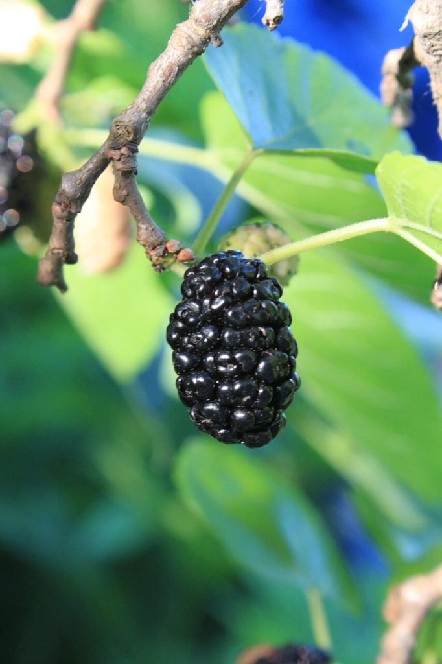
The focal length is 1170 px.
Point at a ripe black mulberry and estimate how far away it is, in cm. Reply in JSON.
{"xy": [234, 349], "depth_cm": 14.1}
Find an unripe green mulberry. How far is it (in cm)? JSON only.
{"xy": [261, 244], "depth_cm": 15.9}
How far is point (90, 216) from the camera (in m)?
0.216
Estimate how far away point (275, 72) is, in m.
0.171
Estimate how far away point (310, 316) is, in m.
0.228
